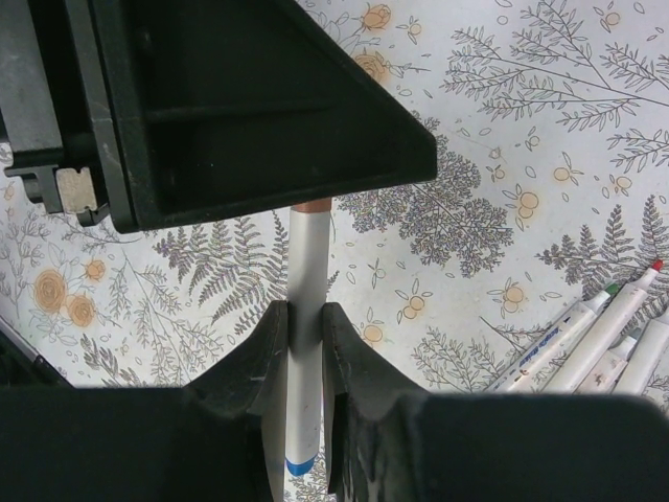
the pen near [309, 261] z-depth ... 136 mm
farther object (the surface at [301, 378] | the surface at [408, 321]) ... The surface at [408, 321]
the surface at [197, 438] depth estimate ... 40 mm
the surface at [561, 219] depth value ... 285 mm
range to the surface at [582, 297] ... 280 mm
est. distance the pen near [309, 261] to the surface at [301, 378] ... 39 mm
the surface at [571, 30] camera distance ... 287 mm
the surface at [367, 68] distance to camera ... 321 mm
